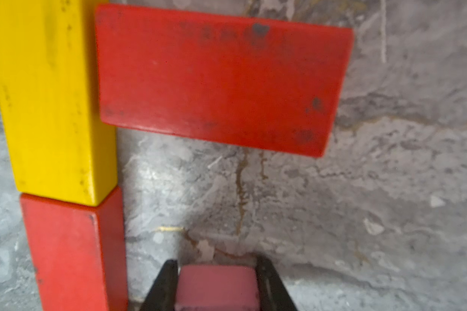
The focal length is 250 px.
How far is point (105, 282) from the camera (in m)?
0.09
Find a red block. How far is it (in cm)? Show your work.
Pixel: (227, 79)
Opposite edges: (99, 66), (339, 93)
Size in pixels = √((339 - 99)² + (93 - 66)²) = 242 px
Actual size ≈ 6.0 cm
Depth = focal length · actual size / size in pixels = 250 · 6.0 / 242 = 6.2 cm
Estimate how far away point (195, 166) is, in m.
0.09
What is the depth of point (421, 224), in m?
0.08
